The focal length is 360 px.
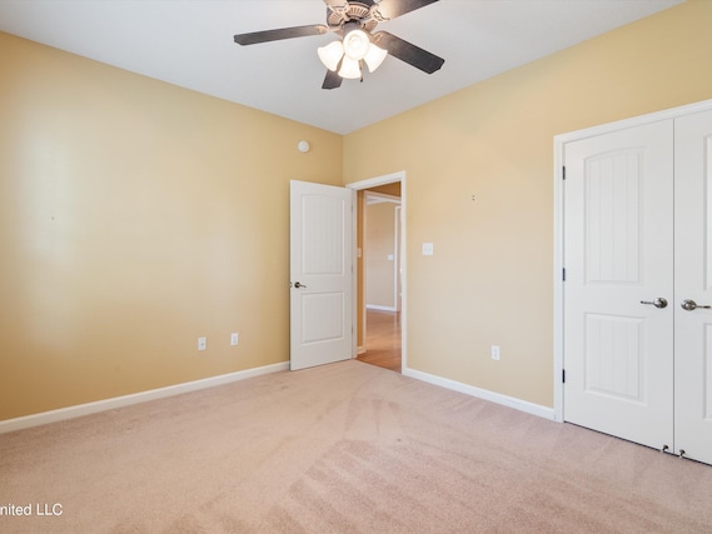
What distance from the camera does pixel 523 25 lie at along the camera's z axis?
7.80 ft

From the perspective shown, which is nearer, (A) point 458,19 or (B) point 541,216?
(A) point 458,19

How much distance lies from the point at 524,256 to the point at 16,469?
3649 millimetres

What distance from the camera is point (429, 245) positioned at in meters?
3.57

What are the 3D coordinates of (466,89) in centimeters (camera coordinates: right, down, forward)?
(100, -161, 323)

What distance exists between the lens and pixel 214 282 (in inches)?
136

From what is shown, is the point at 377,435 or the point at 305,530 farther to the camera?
the point at 377,435

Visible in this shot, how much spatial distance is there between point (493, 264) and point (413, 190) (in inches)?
45.8

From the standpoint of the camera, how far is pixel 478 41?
2.56 m

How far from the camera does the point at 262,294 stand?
12.5ft

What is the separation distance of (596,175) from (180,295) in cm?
349

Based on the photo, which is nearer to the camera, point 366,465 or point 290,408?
point 366,465

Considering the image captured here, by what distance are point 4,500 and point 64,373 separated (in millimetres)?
1083

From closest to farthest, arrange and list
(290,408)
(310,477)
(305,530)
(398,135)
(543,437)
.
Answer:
(305,530)
(310,477)
(543,437)
(290,408)
(398,135)

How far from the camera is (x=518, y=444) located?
92.4 inches

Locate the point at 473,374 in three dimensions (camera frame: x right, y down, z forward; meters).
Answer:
(1.06, 0.97, 3.21)

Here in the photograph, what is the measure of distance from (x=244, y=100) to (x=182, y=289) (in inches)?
76.6

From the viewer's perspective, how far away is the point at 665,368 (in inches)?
88.8

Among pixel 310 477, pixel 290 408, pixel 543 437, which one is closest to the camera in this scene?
pixel 310 477

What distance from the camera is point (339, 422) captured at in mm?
2667

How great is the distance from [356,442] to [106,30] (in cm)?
328

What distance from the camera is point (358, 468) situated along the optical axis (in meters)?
2.07

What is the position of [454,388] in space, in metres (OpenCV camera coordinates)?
(0.92, 1.13, 3.33)
